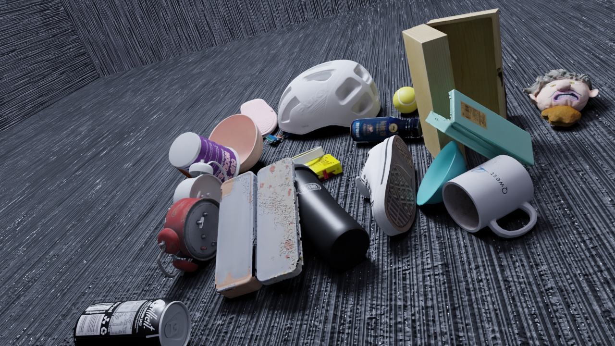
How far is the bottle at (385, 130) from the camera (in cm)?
98.7
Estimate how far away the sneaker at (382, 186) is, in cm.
77.6
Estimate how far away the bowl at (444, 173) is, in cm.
73.2
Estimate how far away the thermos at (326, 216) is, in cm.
73.3
